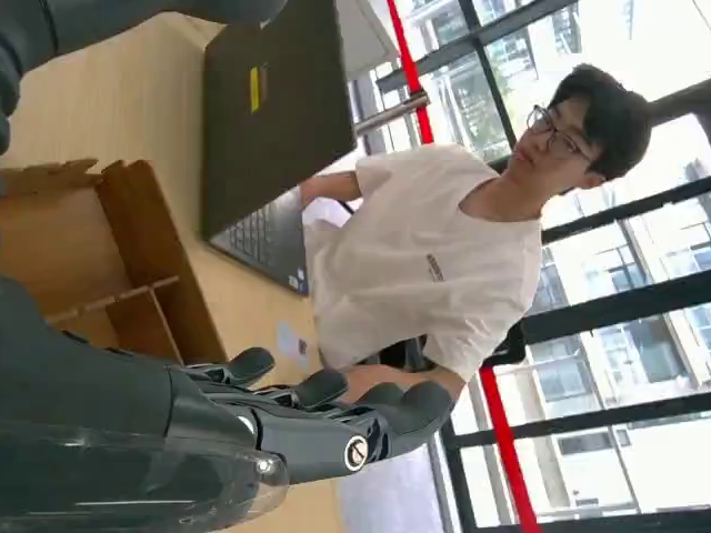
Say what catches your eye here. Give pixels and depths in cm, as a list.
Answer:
- wooden divided tray (74,245): 37.0 cm

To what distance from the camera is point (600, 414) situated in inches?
107.65

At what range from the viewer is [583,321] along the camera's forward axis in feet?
9.391

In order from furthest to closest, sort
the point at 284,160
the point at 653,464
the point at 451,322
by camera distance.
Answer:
1. the point at 653,464
2. the point at 451,322
3. the point at 284,160

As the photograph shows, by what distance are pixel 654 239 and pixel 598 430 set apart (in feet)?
3.702

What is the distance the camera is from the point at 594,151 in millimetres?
855

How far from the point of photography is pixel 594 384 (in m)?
2.804

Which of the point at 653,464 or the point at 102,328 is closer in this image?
the point at 102,328

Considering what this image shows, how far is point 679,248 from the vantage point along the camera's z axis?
275.0 centimetres

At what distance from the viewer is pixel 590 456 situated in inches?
109.17

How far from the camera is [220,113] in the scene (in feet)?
2.113

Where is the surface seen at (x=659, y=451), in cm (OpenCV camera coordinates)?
(160.8, 98.3, 263.1)

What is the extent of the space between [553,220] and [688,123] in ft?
2.905

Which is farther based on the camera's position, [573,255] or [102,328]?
[573,255]

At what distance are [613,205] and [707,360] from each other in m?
0.970

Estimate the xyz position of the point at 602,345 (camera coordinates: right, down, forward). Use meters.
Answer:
(1.408, 0.454, 2.827)

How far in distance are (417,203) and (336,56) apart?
64.4 cm

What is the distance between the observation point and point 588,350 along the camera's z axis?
9.376 feet
